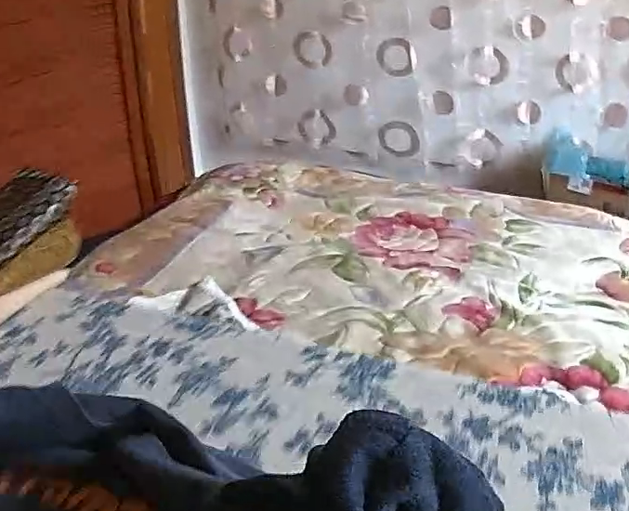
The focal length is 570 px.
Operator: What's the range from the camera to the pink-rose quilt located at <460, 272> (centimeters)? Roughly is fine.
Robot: About 98 cm
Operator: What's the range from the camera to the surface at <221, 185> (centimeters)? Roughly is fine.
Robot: About 142 cm
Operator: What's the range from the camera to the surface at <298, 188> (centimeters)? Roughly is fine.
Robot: About 140 cm
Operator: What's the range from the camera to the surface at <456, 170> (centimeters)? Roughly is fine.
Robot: About 205 cm
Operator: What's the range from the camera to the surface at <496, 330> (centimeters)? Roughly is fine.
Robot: About 80 cm
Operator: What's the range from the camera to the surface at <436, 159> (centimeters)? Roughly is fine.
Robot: About 207 cm
